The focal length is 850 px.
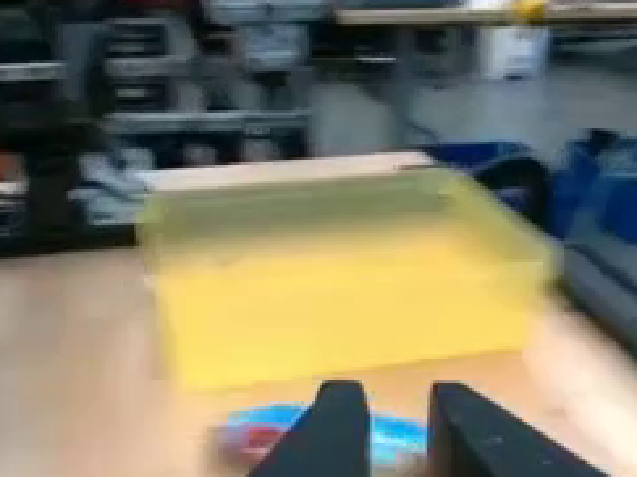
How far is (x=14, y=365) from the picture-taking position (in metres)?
0.539

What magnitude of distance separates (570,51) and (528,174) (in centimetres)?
426.7

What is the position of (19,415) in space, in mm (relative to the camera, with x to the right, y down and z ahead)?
(-174, 103, 488)

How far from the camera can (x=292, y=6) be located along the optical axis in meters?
2.287

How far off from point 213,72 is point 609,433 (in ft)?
6.761

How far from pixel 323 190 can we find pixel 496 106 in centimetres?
336.9

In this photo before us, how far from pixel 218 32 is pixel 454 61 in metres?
2.198

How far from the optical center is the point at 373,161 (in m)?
0.902

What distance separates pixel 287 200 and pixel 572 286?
23.4 centimetres

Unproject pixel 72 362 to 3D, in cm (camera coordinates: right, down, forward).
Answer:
(-15.9, 8.0, 54.2)

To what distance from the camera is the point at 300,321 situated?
526 millimetres

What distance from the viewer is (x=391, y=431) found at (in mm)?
428

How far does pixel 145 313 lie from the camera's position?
603 millimetres

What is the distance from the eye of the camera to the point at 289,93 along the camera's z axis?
2423mm

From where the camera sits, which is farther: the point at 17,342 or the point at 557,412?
the point at 17,342

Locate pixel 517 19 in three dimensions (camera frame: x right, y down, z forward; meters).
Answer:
(0.550, -0.603, 2.361)

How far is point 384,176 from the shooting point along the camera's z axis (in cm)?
69.4

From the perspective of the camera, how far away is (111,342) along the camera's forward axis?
567mm

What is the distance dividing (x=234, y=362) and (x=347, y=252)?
0.194 m
